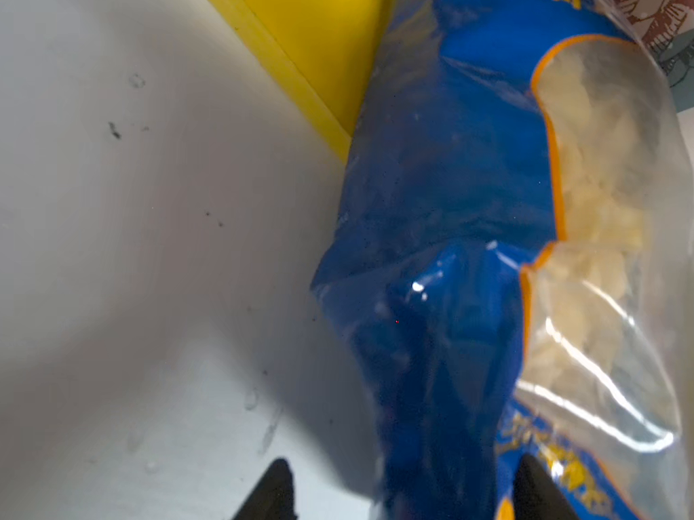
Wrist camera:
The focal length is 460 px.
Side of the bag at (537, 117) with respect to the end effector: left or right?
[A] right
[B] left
[A] right
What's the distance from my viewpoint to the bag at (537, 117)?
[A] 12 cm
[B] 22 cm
[A] 12 cm
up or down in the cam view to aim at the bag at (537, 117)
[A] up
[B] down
[A] up
